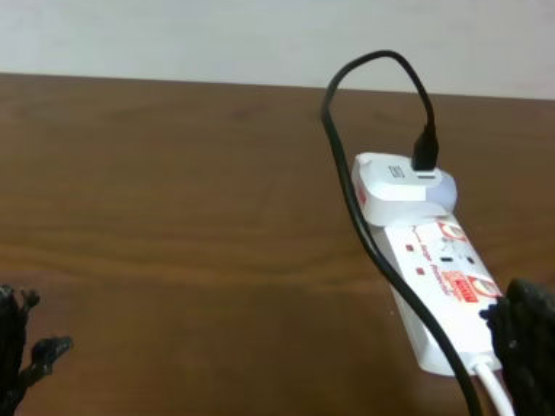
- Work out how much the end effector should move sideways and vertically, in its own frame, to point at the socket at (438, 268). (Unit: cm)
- It's 12.1 cm right and 12.2 cm down in the gripper's frame.
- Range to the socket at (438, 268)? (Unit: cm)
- It's about 30.8 cm away.
